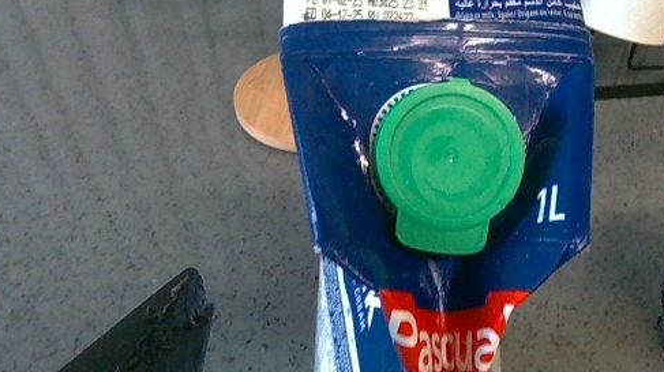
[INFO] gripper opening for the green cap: 0.028 meters.
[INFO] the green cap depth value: 0.103 meters.
